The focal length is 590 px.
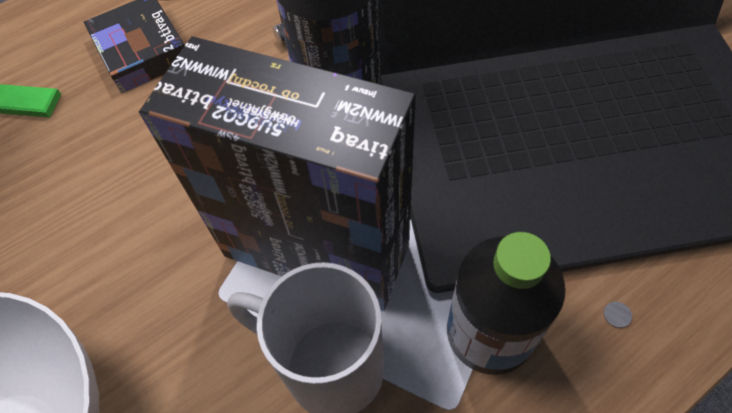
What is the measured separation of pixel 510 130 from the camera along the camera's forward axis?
53.2 cm

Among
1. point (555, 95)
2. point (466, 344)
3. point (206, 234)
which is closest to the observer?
point (466, 344)

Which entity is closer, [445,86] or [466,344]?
[466,344]

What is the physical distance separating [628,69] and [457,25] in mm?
170

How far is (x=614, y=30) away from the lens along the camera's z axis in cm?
57.5

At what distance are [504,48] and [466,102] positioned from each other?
7.2 cm

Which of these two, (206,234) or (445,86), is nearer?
(206,234)

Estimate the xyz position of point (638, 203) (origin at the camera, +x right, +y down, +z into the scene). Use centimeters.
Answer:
(22.7, -0.2, 49.0)

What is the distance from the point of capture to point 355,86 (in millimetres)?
332

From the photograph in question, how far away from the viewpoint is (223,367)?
0.45 metres

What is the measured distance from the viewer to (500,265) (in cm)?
33.4

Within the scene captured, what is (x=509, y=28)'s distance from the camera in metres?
0.56

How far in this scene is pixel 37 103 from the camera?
1.893 feet

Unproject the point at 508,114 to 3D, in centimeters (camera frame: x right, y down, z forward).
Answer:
(13.1, -8.4, 54.1)

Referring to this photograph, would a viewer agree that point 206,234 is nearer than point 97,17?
Yes

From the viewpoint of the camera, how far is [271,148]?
0.31m

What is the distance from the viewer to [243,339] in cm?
46.2

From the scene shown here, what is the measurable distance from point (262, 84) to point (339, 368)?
8.71 inches

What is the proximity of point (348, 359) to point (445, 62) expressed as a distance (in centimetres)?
29.9

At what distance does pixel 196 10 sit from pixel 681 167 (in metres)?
0.51

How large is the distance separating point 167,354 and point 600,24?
491 millimetres

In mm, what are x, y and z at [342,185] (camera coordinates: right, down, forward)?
(-12, -11, 316)

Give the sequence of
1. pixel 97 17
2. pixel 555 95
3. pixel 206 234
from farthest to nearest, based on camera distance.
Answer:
pixel 97 17 → pixel 555 95 → pixel 206 234
